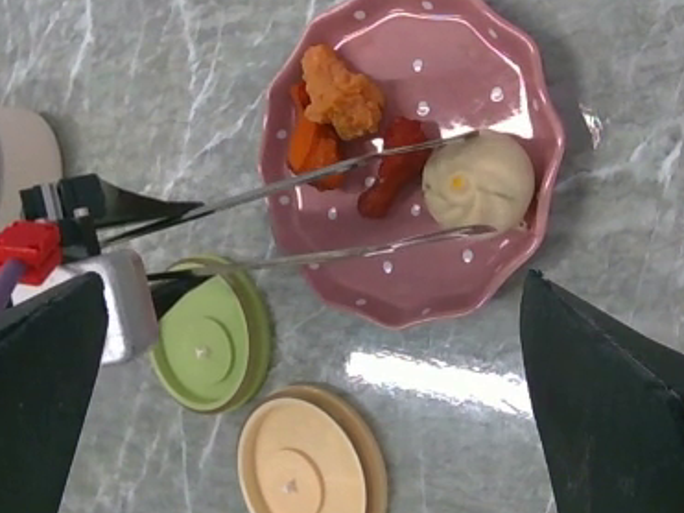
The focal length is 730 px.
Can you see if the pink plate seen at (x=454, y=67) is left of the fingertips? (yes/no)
no

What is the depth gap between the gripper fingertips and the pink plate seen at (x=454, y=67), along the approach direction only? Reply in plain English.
Close to 23.4 centimetres.

